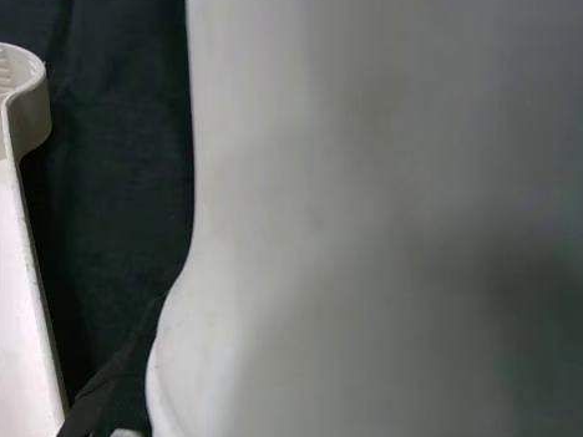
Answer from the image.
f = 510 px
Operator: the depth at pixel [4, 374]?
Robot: 21.4 cm
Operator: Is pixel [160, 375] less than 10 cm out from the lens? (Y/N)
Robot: Y
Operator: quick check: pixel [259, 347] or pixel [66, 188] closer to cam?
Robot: Pixel [259, 347]
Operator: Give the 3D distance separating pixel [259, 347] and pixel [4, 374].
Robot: 19.6 cm
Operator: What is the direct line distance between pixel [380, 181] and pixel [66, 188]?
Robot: 26.0 cm
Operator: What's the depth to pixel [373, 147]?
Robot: 8.7 cm
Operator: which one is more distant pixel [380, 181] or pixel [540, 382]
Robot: Pixel [380, 181]
